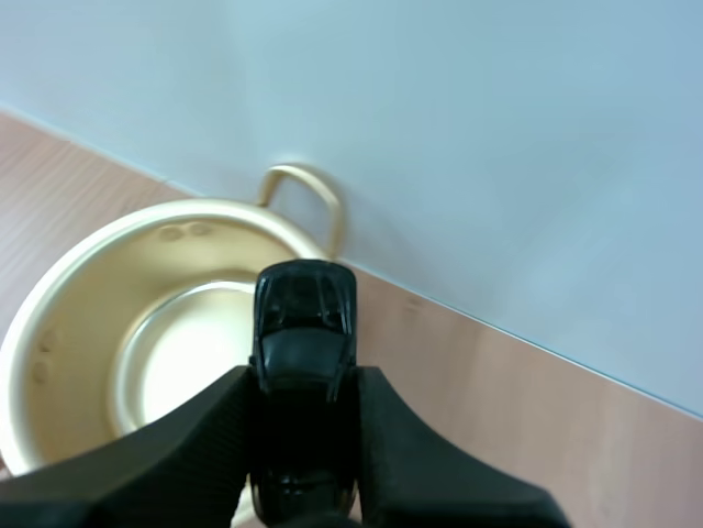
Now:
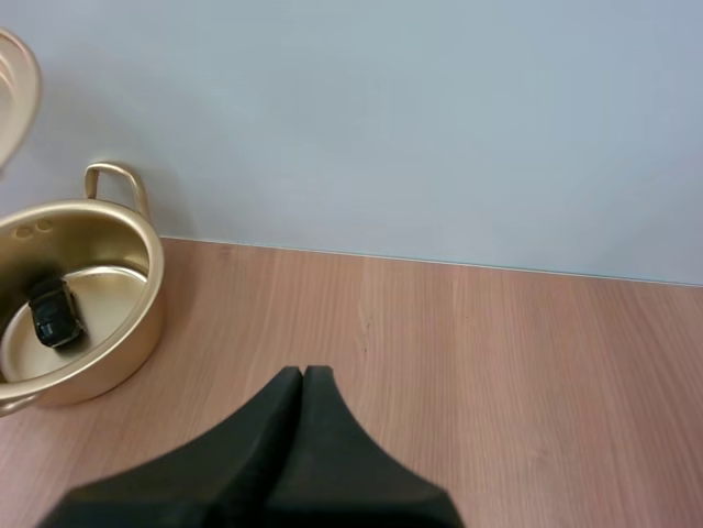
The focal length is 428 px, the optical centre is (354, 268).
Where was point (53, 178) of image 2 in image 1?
[219, 152]
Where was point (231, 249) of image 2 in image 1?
[421, 306]
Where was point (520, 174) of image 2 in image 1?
out of view
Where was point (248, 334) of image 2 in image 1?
hidden
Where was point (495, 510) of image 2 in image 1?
out of view
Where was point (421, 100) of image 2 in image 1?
out of view
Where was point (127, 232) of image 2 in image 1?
hidden
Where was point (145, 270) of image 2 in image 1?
hidden
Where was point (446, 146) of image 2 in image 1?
out of view
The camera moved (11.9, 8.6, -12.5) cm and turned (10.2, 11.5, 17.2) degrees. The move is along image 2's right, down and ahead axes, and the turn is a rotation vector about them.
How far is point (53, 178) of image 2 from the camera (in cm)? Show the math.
Match in image 1: (219, 152)
Lens distortion: small
With the camera's turn undone = (219, 152) rotated by (-10.2, -11.5, -17.2) degrees = (103, 284)
Shift in y = 284 - 178 = 106 px
Pixels from centre = 284 - 268 = 16 px
Depth = (focal length * move down - pixels from centre * move ahead) / shift = (428 * 8.6 - 16 * (-12.5)) / 106 = (3680.8 - (-200)) / 106 = 3880.8 / 106 = 36.6 cm
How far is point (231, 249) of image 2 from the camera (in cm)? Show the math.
Match in image 1: (421, 306)
Lens distortion: small
With the camera's turn undone = (421, 306) rotated by (-10.2, -11.5, -17.2) degrees = (356, 374)
Shift in x = 356 - 231 = 125 px
Pixels from centre = 356 - 354 = 2 px
Depth = (focal length * move right - pixels from centre * move ahead) / shift = (428 * 11.9 - 2 * (-12.5)) / 125 = (5093.2 - (-25)) / 125 = 5118.2 / 125 = 40.9 cm
